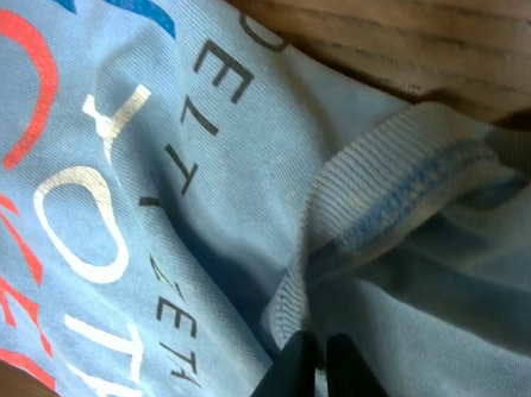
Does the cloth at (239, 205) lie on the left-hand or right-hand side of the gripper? left
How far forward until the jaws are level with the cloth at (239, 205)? 0.03 m
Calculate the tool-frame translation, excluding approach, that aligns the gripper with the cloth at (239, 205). 0.02 m to the left and 0.03 m up
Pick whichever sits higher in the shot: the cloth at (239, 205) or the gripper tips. the cloth at (239, 205)
